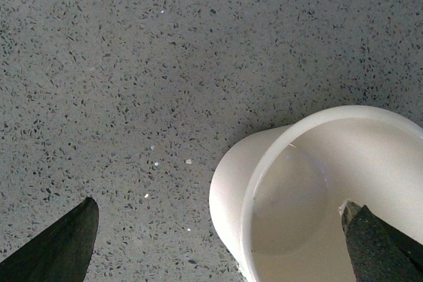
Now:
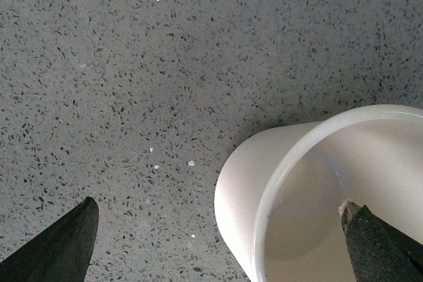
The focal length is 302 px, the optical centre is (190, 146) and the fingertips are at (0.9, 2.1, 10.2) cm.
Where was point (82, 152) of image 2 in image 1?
[88, 148]
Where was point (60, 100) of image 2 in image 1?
[70, 100]
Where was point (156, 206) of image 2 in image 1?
[155, 201]
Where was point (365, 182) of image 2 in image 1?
[349, 179]
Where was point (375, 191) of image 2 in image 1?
[358, 187]
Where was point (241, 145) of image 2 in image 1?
[235, 146]
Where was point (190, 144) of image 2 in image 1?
[188, 143]
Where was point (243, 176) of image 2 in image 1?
[234, 174]
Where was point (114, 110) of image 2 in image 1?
[119, 110]
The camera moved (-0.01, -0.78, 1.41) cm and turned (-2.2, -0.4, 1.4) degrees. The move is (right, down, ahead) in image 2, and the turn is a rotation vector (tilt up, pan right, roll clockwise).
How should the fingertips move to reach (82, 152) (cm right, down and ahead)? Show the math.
Match in image 1: (88, 148)
Lens distortion: small
Without the rotation = (88, 148) rotated by (2.2, 0.4, -1.4) degrees = (90, 139)
Parallax in y = 139 - 152 = -13 px
Pixels from centre = 139 - 146 = -7 px
Depth = (focal length · move down - pixels from centre · move ahead) / parallax = (302 · (-0.78) - (-7) · 1.41) / (-13) = (-235.56 - (-9.87)) / (-13) = -225.69 / (-13) = 17.4 cm
Right of the camera = (x - centre x) · depth / focal length = (82 - 190) · 17.4 / 302 = -6.2 cm
Down from the camera = (y - centre y) · depth / focal length = (152 - 146) · 17.4 / 302 = 0.3 cm
Offset = (right, down, depth) - fingertips = (-6.2, 0.3, 17.4) - (0.9, 2.1, 10.2) = (-7.1, -1.8, 7.2) cm
Is that point where the fingertips would close? no
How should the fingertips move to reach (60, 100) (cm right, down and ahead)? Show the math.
Match in image 1: (70, 100)
Lens distortion: small
Without the rotation = (70, 100) rotated by (2.2, 0.4, -1.4) degrees = (70, 91)
Parallax in x = 70 - 60 = 10 px
Pixels from centre = 70 - 190 = -120 px
Depth = (focal length · move right - pixels from centre · move ahead) / parallax = (302 · (-0.01) - (-120) · 1.41) / 10 = (-3.02 - (-169.2)) / 10 = 166.18 / 10 = 16.6 cm
Right of the camera = (x - centre x) · depth / focal length = (60 - 190) · 16.6 / 302 = -7.1 cm
Down from the camera = (y - centre y) · depth / focal length = (100 - 146) · 16.6 / 302 = -2.5 cm
Offset = (right, down, depth) - fingertips = (-7.1, -2.5, 16.6) - (0.9, 2.1, 10.2) = (-8.0, -4.6, 6.4) cm
Is that point where the fingertips would close? no
